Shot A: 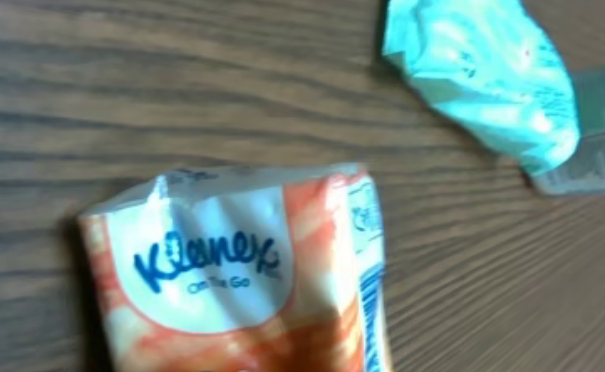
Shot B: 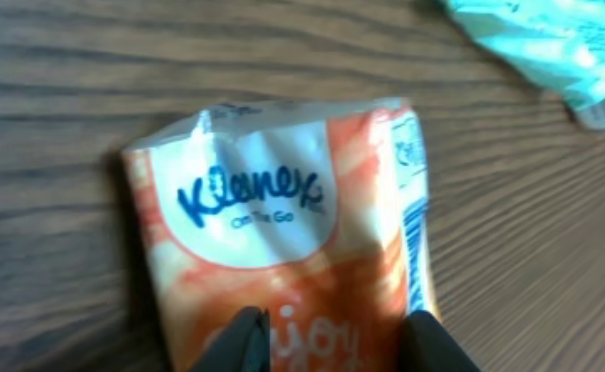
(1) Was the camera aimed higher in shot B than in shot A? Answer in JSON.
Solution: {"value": "no"}
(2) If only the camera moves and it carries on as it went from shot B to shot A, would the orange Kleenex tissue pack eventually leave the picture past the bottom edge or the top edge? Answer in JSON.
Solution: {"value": "the bottom edge"}
